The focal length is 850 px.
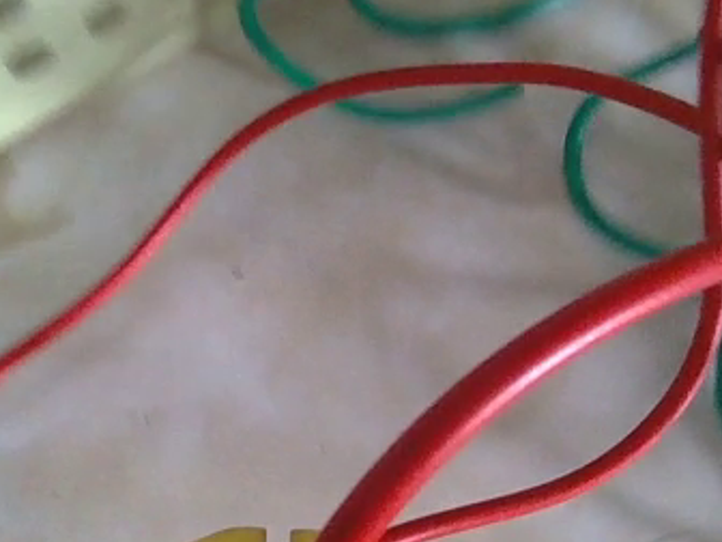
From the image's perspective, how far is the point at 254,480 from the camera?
140 mm

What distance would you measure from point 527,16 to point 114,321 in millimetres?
99

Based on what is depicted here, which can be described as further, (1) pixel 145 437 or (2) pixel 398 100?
(2) pixel 398 100

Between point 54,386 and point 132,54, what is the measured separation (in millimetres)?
62

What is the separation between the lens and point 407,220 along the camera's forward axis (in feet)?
0.511

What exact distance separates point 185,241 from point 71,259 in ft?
0.069

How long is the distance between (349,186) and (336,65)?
0.025 meters

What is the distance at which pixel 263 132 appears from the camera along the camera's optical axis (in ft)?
0.521

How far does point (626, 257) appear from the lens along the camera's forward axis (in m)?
0.156

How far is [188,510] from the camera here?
0.138m

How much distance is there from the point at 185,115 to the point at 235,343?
46 millimetres

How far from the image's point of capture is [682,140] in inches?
6.43

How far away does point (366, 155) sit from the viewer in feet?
0.522

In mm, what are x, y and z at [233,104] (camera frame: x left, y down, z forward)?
(25, -32, 161)

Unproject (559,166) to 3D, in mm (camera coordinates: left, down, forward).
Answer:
(-36, -19, 160)

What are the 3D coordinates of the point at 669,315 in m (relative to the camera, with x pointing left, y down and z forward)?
(-0.053, 0.008, 0.153)

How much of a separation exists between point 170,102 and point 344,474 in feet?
0.252

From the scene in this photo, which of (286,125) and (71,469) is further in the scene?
(286,125)

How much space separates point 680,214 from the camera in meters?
0.159

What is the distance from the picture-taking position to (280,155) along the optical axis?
0.158 meters
